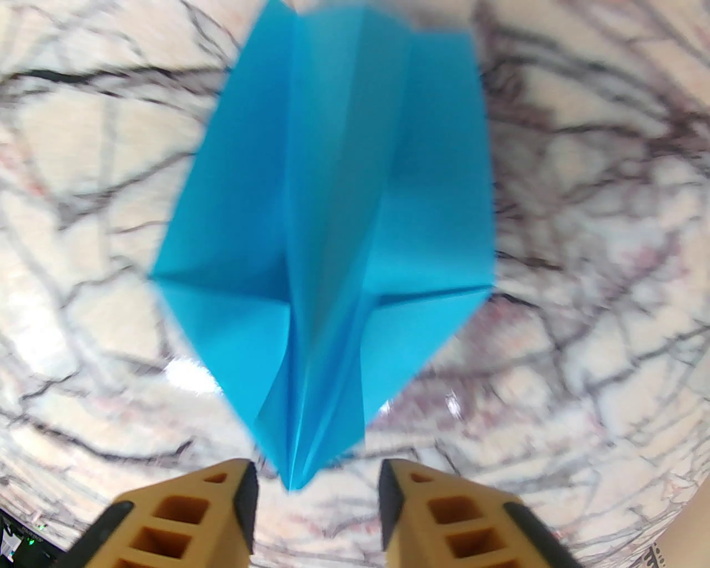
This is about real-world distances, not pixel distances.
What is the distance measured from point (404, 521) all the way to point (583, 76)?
0.16m

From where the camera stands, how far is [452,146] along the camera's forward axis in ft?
0.38

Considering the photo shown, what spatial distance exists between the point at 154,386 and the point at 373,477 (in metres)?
0.12

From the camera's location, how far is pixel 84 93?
0.12 metres

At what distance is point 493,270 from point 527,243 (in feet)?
0.06

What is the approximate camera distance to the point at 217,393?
0.526ft

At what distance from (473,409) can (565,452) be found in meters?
0.08

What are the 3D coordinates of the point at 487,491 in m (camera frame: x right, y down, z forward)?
(0.036, 0.045, 0.066)

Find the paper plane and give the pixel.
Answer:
[333, 249]

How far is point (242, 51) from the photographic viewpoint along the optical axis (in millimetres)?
98

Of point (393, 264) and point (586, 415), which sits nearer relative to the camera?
point (393, 264)

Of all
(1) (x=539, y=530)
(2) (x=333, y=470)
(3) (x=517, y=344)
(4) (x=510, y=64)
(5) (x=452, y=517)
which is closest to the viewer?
(1) (x=539, y=530)

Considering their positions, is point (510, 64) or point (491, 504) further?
point (510, 64)

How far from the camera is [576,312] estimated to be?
0.434 ft

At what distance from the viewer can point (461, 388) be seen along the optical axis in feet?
0.49

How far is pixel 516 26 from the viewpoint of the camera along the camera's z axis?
0.321 ft

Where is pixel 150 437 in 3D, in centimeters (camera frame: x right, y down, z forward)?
(-9.4, 8.3, 17.7)

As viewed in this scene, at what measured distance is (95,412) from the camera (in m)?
0.18
